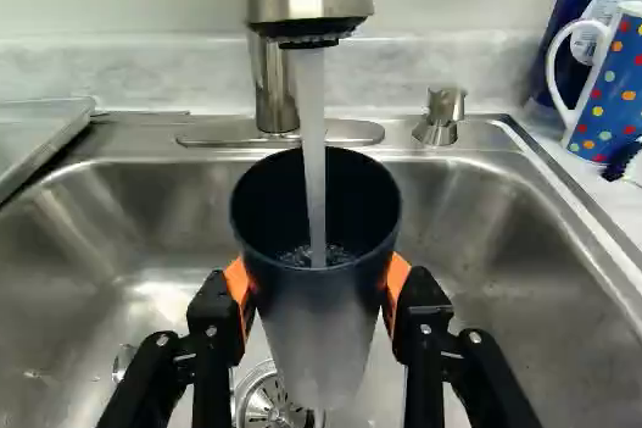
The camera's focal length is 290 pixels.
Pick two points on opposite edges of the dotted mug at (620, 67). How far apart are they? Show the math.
Real size: about 13.5 cm
Endpoints: (620, 5), (620, 148)
Size in the image = 148 - 5 = 143 px
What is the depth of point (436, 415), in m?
0.092
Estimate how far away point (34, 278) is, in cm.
30.0
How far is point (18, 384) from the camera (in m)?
0.280
